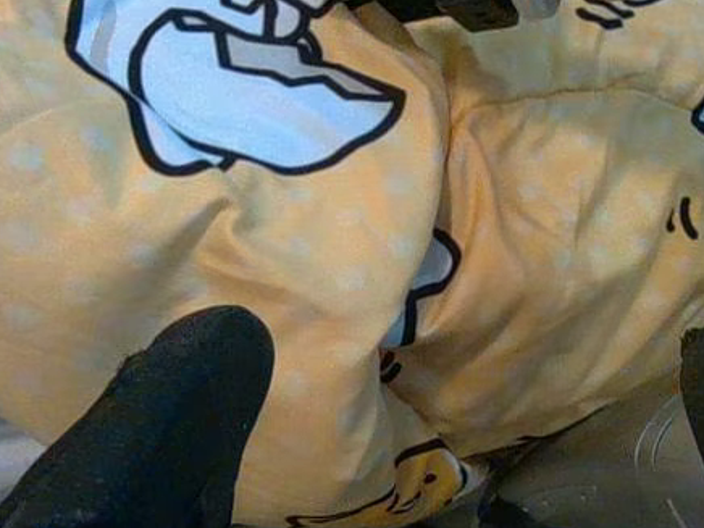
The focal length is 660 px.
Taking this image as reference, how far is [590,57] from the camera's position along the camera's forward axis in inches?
13.69

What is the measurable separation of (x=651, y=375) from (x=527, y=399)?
84 millimetres

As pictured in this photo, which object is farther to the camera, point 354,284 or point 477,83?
point 477,83

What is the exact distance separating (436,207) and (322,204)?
0.166 feet

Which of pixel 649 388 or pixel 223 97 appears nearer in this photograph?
pixel 223 97

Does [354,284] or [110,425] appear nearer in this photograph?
[110,425]

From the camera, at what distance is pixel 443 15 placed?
32.3 centimetres

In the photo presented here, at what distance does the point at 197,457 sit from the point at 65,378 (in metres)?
0.210

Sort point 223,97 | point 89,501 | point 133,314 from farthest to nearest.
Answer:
point 223,97 → point 133,314 → point 89,501

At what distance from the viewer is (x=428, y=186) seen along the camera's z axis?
28.8cm

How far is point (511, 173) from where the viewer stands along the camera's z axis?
0.326 metres

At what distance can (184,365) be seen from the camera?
7.9cm

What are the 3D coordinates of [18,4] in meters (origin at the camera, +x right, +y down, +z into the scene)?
(-0.148, -0.116, 0.315)

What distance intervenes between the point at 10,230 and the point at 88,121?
0.049 metres

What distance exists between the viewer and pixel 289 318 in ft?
0.853

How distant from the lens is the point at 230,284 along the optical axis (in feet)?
0.854

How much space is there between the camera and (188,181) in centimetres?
26.0

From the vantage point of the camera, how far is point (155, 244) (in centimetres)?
25.3

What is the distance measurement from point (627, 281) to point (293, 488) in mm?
201

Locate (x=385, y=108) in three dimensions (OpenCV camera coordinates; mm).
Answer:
(16, -71, 308)

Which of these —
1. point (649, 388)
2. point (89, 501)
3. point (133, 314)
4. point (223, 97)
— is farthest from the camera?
point (649, 388)

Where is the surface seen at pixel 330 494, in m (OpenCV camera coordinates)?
(-0.009, 0.101, 0.284)

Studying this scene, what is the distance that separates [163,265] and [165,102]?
8.1 cm
